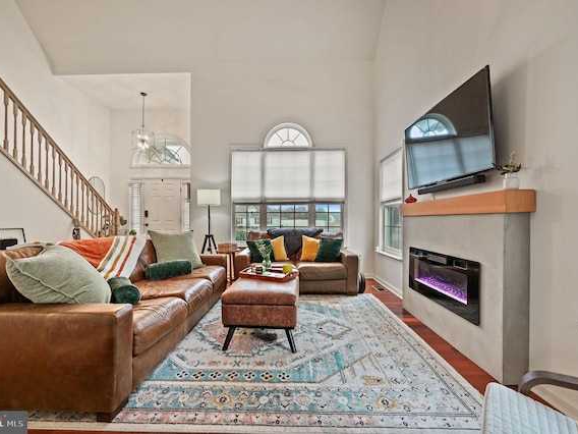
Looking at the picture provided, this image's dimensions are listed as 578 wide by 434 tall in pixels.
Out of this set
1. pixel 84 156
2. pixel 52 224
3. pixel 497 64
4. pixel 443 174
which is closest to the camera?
pixel 497 64

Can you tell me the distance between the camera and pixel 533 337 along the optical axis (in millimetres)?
1840

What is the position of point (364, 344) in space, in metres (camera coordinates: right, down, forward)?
(0.63, 1.06, 2.47)

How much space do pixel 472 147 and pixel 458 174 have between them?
0.28 meters

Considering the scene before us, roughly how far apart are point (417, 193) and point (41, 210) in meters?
5.09

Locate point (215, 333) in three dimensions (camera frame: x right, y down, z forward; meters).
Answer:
(-0.67, 1.05, 2.64)

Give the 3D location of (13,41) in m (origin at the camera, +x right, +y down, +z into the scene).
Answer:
(-4.48, -2.85, 4.69)

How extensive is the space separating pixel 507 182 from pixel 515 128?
44 cm

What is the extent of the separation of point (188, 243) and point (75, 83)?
483cm

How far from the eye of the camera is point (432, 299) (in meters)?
2.78

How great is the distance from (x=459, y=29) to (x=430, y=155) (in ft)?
3.69

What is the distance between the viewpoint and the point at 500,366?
1896mm

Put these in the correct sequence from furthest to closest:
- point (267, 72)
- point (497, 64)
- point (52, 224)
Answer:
point (267, 72) > point (52, 224) > point (497, 64)

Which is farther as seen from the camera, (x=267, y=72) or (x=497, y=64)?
(x=267, y=72)

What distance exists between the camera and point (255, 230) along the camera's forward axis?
5266 mm

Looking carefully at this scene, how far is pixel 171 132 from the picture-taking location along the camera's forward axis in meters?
7.07

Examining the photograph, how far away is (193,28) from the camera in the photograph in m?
4.93

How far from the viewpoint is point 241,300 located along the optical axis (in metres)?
2.26

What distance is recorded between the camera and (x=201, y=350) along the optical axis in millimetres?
2308

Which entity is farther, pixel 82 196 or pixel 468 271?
pixel 82 196

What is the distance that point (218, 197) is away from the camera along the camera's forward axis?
490 cm

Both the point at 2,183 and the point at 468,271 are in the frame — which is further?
the point at 2,183

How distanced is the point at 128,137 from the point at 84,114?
3.18 ft
